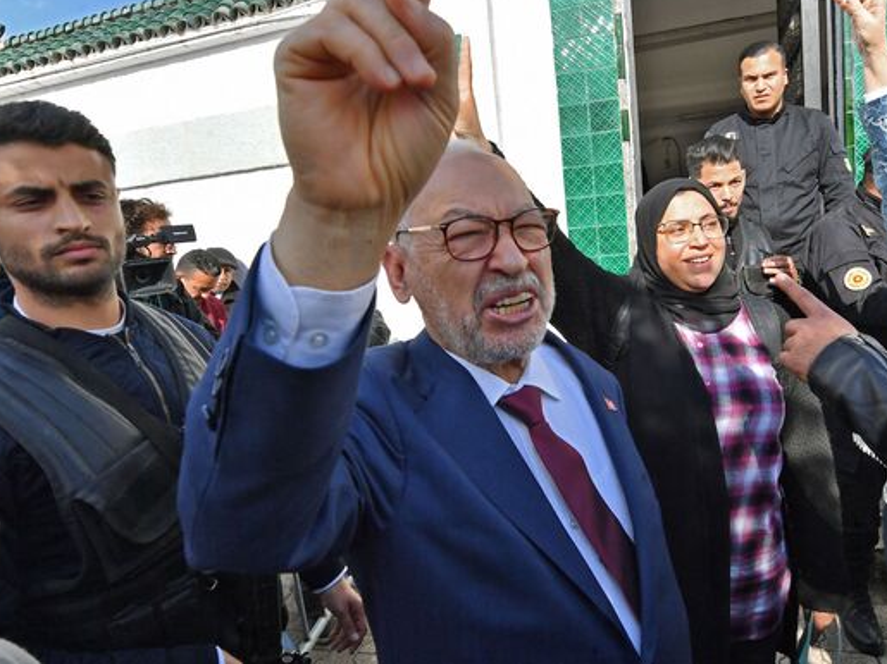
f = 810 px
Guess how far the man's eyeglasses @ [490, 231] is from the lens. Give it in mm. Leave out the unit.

806

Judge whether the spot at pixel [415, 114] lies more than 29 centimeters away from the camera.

yes

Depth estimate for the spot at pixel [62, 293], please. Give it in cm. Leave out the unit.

89.2

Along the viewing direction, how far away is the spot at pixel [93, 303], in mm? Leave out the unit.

912

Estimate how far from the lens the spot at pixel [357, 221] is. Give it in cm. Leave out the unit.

51.8

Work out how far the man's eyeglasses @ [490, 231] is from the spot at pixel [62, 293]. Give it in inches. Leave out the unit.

19.1

